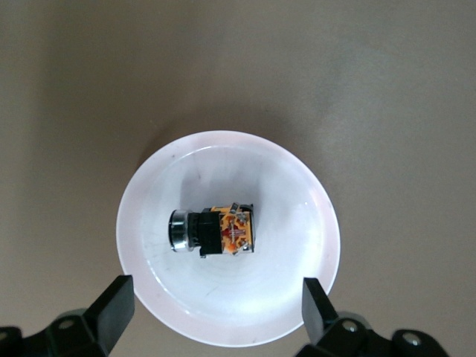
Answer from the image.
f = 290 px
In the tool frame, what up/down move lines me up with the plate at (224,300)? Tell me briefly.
Shift 0.06 m down.

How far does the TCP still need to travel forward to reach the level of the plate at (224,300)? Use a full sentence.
Depth-wise, along the approach, the plate at (224,300) lies in front of the fingers by 0.09 m.

